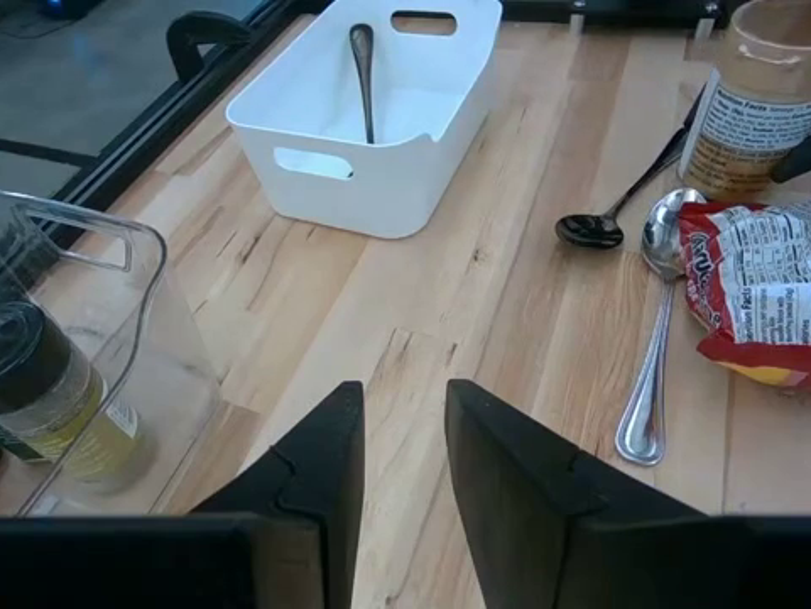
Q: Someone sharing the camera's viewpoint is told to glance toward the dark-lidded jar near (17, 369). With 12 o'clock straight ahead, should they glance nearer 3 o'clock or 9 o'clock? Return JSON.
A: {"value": "9 o'clock"}
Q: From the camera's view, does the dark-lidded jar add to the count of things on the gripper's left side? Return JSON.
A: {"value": "yes"}
